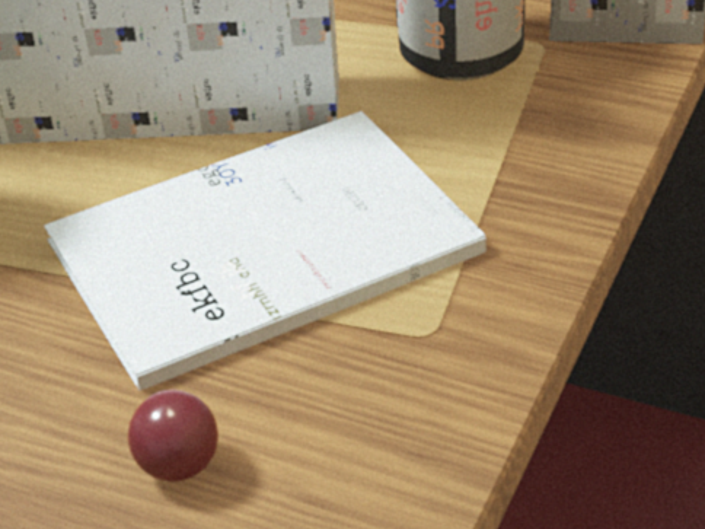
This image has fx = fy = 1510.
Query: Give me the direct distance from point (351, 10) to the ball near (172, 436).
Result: Approximately 40.4 centimetres.
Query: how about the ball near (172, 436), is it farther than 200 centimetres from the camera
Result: No.
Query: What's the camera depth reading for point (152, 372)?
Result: Approximately 70.8 centimetres.
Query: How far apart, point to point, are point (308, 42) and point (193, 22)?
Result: Approximately 6.4 centimetres.
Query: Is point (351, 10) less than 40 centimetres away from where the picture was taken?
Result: No.
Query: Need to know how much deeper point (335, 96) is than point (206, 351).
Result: Approximately 13.4 centimetres.
